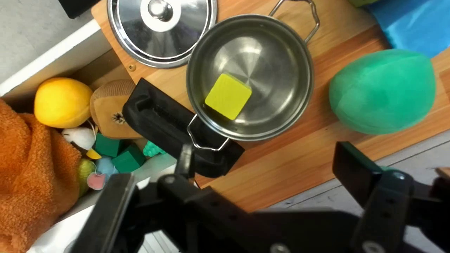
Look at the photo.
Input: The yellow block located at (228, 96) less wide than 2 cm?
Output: No.
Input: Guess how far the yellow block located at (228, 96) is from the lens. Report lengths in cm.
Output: 22.9 cm.
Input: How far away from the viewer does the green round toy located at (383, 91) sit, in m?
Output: 0.193 m.
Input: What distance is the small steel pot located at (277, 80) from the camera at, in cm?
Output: 24.5 cm.
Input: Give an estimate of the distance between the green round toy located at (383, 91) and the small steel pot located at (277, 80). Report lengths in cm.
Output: 8.7 cm.
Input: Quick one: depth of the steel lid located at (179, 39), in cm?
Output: 24.5 cm.
